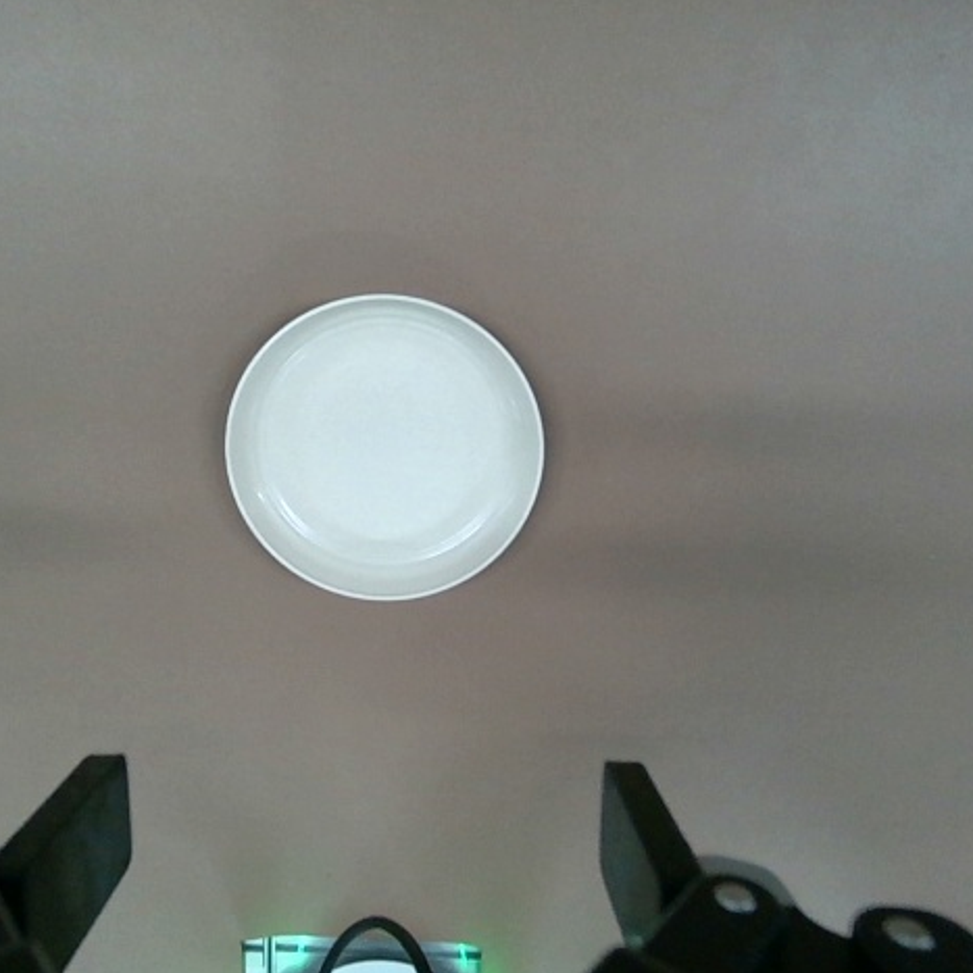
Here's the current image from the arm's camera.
**Question:** What's the along-axis gap between the gripper tips and the beige plate at pixel (384, 446)? Measure in centimeters. Return JSON.
**Answer:** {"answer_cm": 36.4}

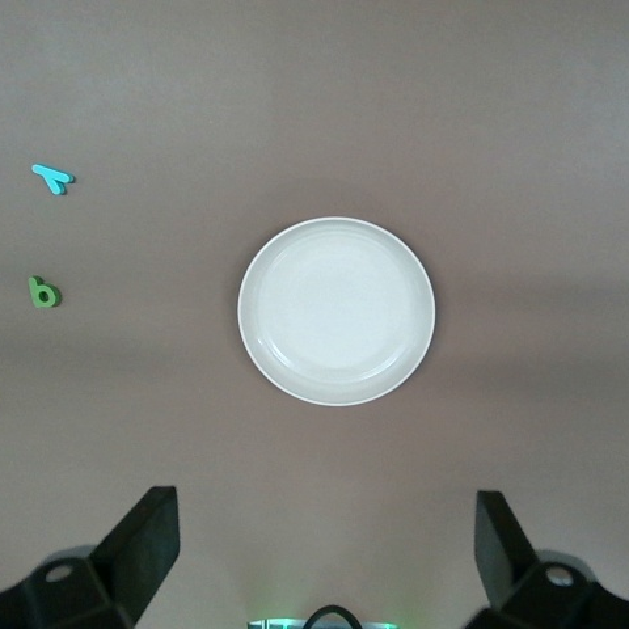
**Question:** What's the along-axis gap between the gripper tips and the beige plate at pixel (337, 311)? Measure in centimeters. Return JSON.
**Answer:** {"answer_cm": 37.1}

